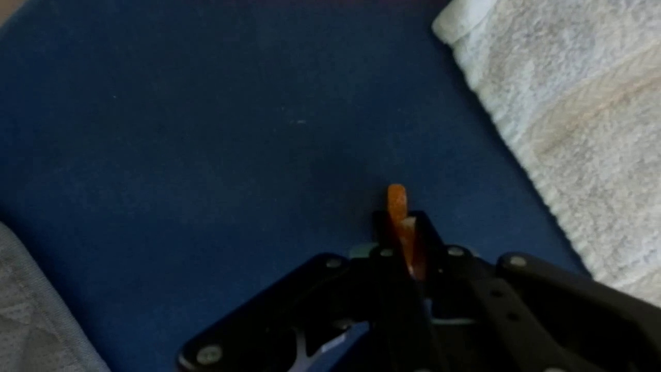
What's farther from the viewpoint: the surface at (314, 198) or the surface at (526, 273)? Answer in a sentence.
Ranking the surface at (314, 198) and the surface at (526, 273) by depth, the farther comes out as the surface at (314, 198).
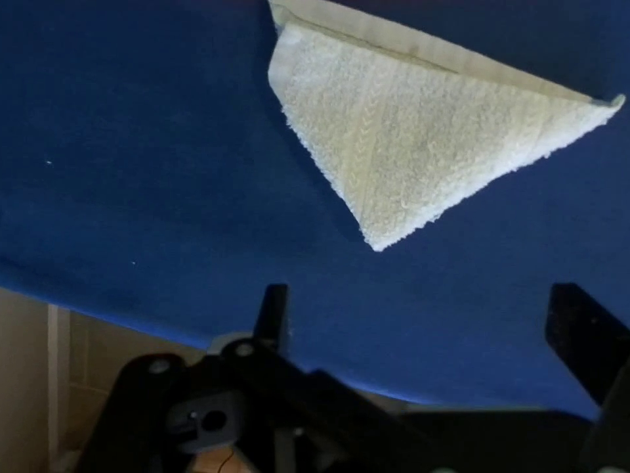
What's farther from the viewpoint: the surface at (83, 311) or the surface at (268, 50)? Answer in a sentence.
Ranking the surface at (83, 311) and the surface at (268, 50) by depth, the farther comes out as the surface at (83, 311).
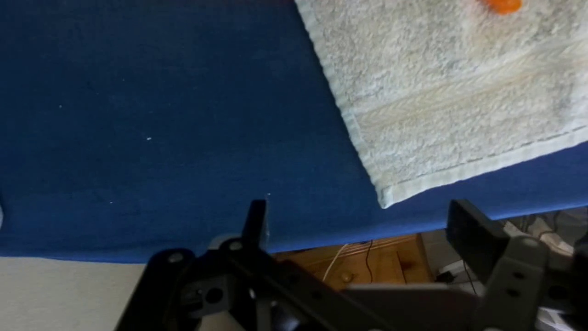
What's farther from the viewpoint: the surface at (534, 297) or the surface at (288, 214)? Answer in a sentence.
Ranking the surface at (534, 297) and the surface at (288, 214) by depth, the farther comes out as the surface at (288, 214).
